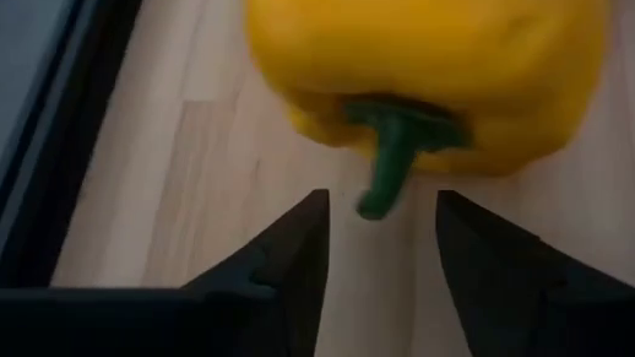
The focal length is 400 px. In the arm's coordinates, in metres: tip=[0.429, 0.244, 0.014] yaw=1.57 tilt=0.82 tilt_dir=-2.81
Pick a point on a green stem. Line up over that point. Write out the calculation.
Green stem: pixel (390, 162)
Going straight down, the gripper lands at: (396, 214)
Gap right in the image ≈ 0.007 m
Gap up in the image ≈ 0.004 m
Image right, in the arm's axes = (cos(yaw), sin(yaw)) = (cos(1.57), sin(1.57)) = (0.001, 1.000)
Image up, in the arm's axes = (-sin(yaw), cos(yaw)) = (-1.000, 0.001)
Move = gap right · image right + gap up · image up = 0.007 · (0.001, 1.000) + 0.004 · (-1.000, 0.001) = (-0.004, 0.007) m
New position = tip + move = (0.429, 0.244) + (-0.004, 0.007) = (0.425, 0.251) m
Length of the move = √((-0.004)² + 0.007²) = 0.008 m
Lined up to begin with (within 0.02 m)? 0.008 < 0.02, so yes
